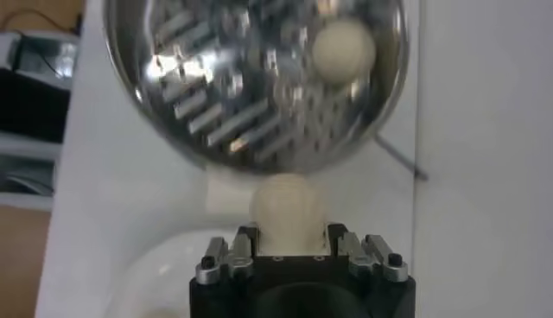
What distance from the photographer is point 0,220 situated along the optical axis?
103.5 cm

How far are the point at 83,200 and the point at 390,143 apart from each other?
51.7cm

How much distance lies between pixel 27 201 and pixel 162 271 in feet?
2.446

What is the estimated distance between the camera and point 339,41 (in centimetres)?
32.2

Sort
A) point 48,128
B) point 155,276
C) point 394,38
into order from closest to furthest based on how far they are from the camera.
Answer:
point 394,38 < point 155,276 < point 48,128

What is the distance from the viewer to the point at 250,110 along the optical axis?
333 mm

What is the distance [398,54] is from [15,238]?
1377 millimetres

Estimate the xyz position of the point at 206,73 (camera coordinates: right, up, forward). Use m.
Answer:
(-0.083, 0.104, 0.328)

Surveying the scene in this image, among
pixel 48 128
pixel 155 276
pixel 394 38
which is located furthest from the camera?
pixel 48 128

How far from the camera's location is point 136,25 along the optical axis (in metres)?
0.305

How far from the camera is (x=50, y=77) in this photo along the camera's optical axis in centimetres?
89.5

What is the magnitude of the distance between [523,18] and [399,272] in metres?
0.665

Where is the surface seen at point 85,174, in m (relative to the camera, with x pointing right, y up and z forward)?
(-0.297, -0.015, 0.435)

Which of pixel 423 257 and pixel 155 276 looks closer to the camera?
pixel 155 276

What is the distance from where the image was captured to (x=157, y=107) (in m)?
0.312

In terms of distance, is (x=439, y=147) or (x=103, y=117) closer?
(x=103, y=117)

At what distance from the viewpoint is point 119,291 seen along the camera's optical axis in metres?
0.411

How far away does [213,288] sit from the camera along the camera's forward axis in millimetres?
140

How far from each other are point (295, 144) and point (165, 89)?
0.161 meters

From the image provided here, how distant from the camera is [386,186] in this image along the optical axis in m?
0.509

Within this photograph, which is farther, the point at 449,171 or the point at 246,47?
the point at 449,171

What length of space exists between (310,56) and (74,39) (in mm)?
1005

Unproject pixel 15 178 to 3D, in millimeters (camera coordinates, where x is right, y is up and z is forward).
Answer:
(-799, -43, 856)
